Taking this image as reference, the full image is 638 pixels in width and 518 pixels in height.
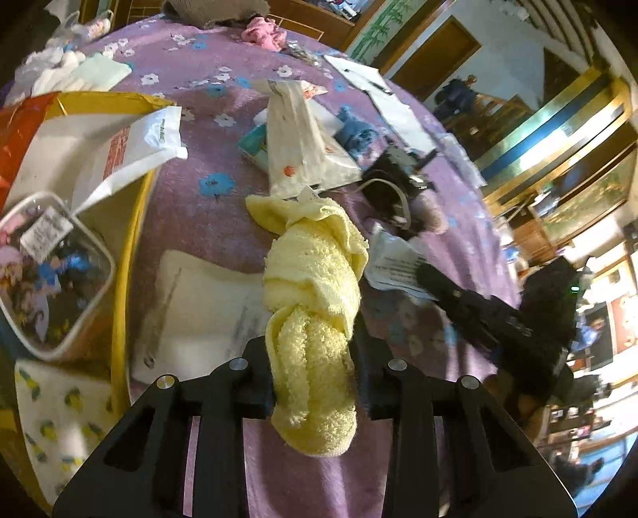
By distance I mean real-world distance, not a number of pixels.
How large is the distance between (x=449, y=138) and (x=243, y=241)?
0.582 meters

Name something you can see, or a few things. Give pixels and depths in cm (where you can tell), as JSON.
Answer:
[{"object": "yellow-rimmed box", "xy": [127, 247], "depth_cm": 7.6}, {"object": "clear case", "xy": [48, 274]}, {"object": "purple flowered bedspread", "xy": [207, 159], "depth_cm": 16.8}, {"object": "tissue pack", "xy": [302, 139], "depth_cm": 15.8}, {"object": "blue soft toy", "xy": [354, 132], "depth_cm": 23.1}, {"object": "rolled pale yellow towel", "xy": [314, 295], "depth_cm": 9.7}]

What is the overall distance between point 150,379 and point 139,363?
0.010 m

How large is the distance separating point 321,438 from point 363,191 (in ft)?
0.688

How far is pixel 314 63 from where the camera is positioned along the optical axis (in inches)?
13.90

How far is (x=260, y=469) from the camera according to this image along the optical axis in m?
0.098

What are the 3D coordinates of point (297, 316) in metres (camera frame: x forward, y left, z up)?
(0.094, 0.007, -0.022)

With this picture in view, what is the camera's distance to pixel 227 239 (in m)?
0.150

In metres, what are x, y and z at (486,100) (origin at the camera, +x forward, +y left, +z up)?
(2.060, -2.177, 2.044)

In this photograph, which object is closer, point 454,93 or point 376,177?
point 376,177

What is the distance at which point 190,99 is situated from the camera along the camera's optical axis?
0.582ft

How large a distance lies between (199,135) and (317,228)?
0.148 m

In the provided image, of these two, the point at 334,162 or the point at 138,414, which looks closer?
the point at 138,414

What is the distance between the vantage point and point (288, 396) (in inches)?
3.01

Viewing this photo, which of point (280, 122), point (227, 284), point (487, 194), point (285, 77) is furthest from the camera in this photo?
point (487, 194)

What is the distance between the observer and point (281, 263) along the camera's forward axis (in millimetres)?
107

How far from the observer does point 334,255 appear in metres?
0.112

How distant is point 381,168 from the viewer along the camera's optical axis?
211 mm
